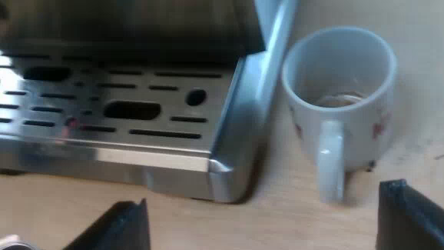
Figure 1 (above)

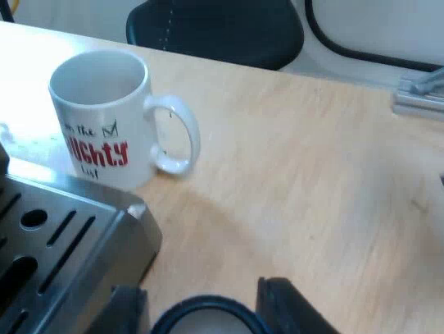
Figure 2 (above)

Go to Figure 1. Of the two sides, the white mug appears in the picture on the right.
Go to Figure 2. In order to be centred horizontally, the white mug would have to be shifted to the right.
